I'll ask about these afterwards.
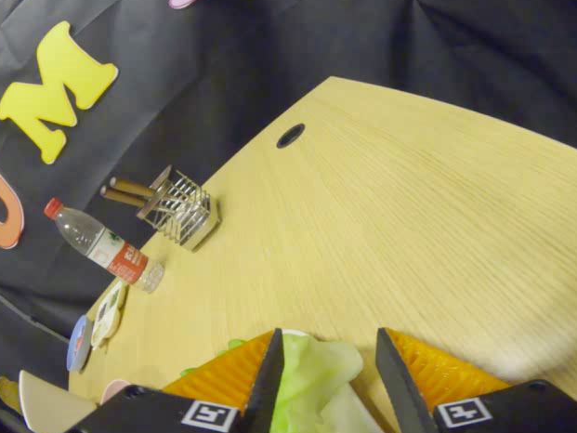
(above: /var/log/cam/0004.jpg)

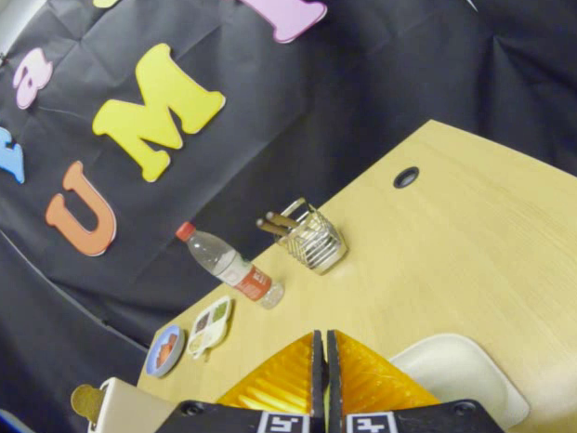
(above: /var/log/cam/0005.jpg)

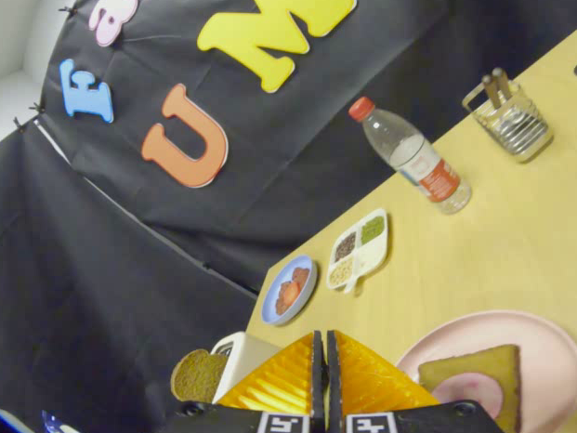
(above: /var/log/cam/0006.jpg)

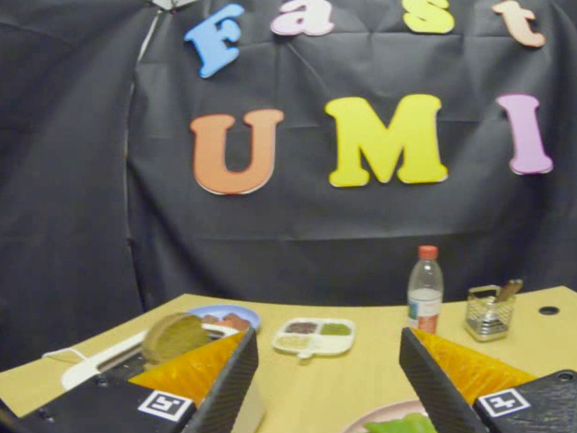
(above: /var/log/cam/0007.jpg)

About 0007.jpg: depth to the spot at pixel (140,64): 937 mm
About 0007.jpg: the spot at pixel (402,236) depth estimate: 847 mm
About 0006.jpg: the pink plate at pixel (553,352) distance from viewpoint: 145 mm
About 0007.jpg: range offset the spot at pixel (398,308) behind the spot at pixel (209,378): 620 mm
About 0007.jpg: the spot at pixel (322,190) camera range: 898 mm
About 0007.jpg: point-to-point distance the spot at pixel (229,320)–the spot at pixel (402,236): 558 mm
